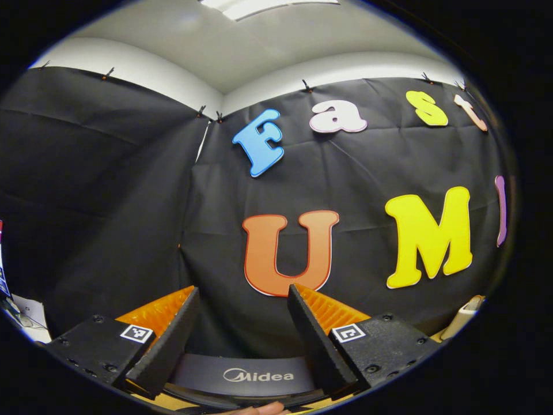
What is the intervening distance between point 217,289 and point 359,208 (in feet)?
1.680

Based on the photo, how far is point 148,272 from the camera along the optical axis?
0.476m

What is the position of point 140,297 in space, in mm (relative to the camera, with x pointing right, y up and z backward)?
(-446, -353, -418)

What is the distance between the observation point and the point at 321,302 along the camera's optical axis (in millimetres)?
107

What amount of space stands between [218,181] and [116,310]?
0.694 metres

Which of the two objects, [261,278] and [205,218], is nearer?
[261,278]

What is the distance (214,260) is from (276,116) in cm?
70.2

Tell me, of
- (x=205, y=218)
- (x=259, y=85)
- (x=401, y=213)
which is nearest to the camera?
(x=401, y=213)

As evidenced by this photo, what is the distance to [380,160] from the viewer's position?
0.485 m

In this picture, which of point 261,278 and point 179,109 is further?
point 179,109

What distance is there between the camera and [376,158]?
493mm

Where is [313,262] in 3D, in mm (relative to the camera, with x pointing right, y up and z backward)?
(107, -171, -481)

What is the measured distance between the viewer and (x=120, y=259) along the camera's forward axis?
1.356 feet

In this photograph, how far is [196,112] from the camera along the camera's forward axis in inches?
31.59

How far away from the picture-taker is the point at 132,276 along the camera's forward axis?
0.426m

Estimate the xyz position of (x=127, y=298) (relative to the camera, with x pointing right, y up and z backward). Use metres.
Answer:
(-0.481, -0.354, -0.379)

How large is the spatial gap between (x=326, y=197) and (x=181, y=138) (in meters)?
0.705

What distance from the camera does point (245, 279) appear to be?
51.2 cm

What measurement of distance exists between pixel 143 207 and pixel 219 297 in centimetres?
45.1

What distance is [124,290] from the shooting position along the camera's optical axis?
0.384 meters

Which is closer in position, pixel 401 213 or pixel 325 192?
pixel 401 213

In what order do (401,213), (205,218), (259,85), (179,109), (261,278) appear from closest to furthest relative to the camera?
(401,213) < (261,278) < (205,218) < (179,109) < (259,85)

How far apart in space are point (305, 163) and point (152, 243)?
2.050 feet
